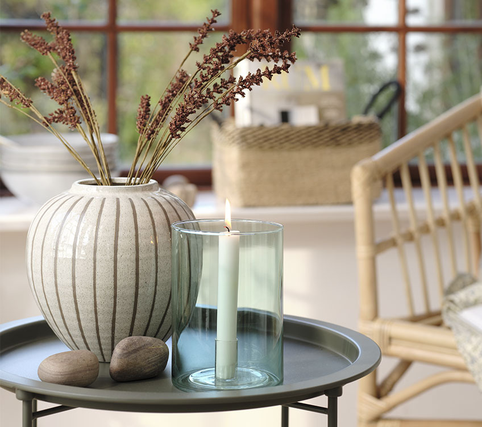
Query: Actual length of the glass candle holder, please. Report lengths in cm. Digits only.
Result: 17.9
Query: I'm curious how wide the striped ceramic vase at pixel (x=105, y=263) is. Report lengths in cm. Digits only.
Result: 19.3
Query: How far should the jaws open to grab the white taper candle? Report lengths in cm. Digits only.
Result: 2.0
